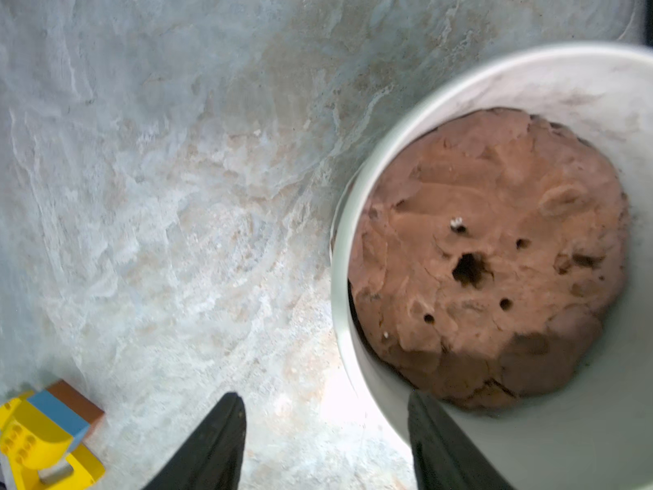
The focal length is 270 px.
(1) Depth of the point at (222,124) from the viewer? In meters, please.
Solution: about 0.299 m
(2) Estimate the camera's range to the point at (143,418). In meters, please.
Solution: about 0.319 m
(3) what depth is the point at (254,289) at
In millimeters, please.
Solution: about 304 mm
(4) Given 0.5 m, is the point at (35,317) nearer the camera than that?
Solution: yes
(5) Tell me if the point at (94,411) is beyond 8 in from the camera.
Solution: yes
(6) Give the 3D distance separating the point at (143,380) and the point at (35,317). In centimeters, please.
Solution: about 14.6 cm
